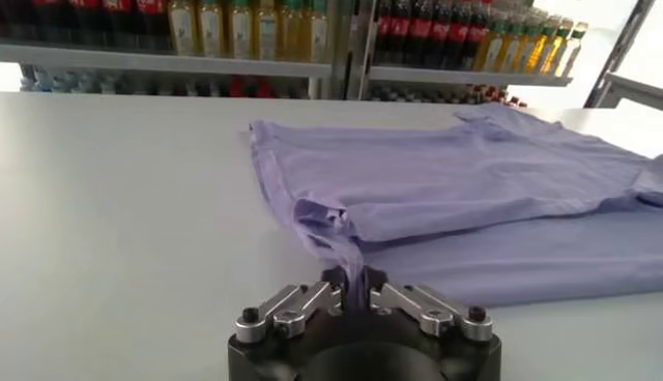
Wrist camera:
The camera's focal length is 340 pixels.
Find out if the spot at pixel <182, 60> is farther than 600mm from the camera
yep

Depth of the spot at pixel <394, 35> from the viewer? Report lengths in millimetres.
about 1049mm

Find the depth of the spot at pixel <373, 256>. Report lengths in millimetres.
about 263mm

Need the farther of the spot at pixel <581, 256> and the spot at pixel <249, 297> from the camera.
the spot at pixel <581, 256>

